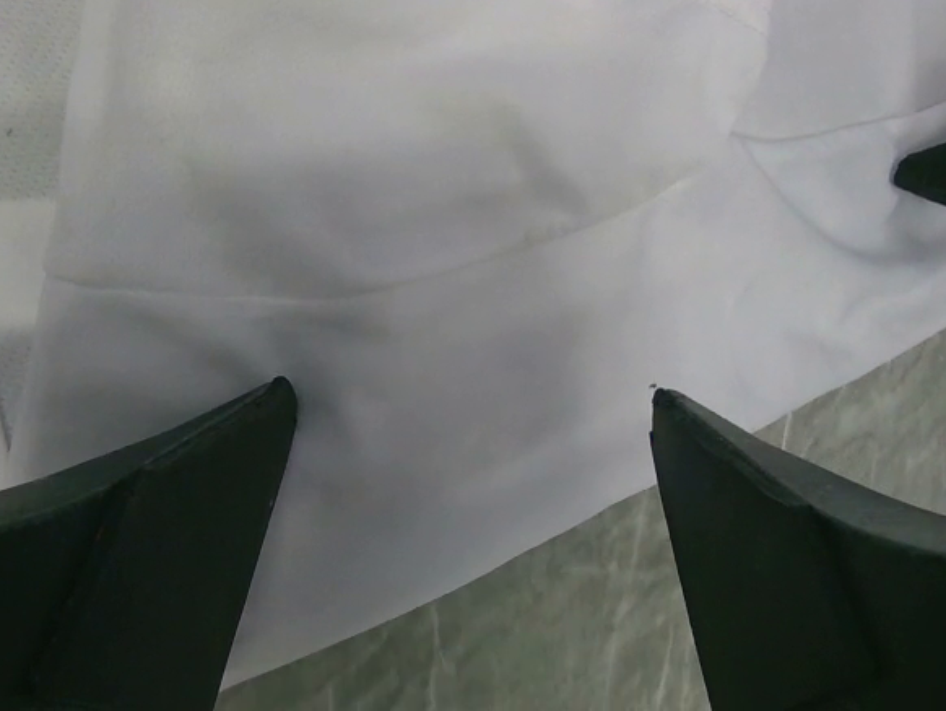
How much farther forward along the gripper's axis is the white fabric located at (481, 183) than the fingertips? 5.6 cm
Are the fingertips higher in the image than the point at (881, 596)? yes
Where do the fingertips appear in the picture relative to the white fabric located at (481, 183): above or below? below
